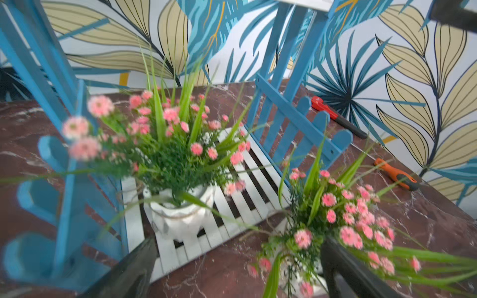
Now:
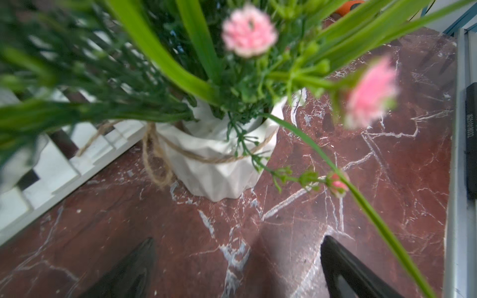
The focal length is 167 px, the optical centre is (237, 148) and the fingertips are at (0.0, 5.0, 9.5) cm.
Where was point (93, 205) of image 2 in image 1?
[221, 260]
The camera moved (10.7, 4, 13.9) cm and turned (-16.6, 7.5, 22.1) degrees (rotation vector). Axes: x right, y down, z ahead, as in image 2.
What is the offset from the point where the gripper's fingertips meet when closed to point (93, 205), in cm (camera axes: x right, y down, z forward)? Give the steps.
Same point in image 1: (221, 260)
Lens distortion: small
With the camera's turn undone = (221, 260) rotated by (16.6, -7.5, -22.1) degrees = (232, 203)
Disparity in x = 232 - 93 = 139 px
Pixels from centre = 232 - 237 = -5 px
Depth = (focal length * move right - pixels from centre * move ahead) / disparity = (167 * 10.7 - (-5) * 13.9) / 139 = (1786.9 - (-69.5)) / 139 = 1856.4 / 139 = 13.4 cm
Right of the camera ~ -11.6 cm
Down from the camera ~ 4.3 cm
Offset = (right, down, depth) - fingertips = (-11.6, 4.3, 13.4) - (0.0, 5.0, 9.5) = (-11.6, -0.7, 3.9) cm
Between the fingers? no
